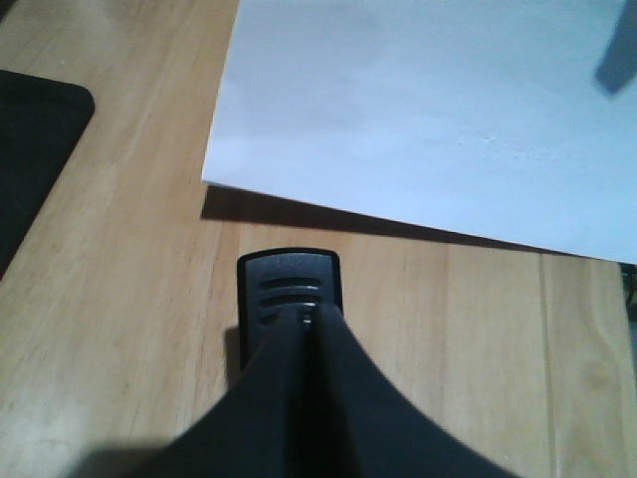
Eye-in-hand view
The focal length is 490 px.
Prompt: Could you figure out which of the point at (126, 399) and the point at (254, 100) is farther away?
Response: the point at (254, 100)

Prompt: quick q: the point at (277, 158) farther from cam than the point at (410, 20)? Answer yes or no.
Response: no

Prompt: How much is the distance from the point at (552, 351) to the point at (254, 100)? [cm] No need to be exact.
Response: 19 centimeters

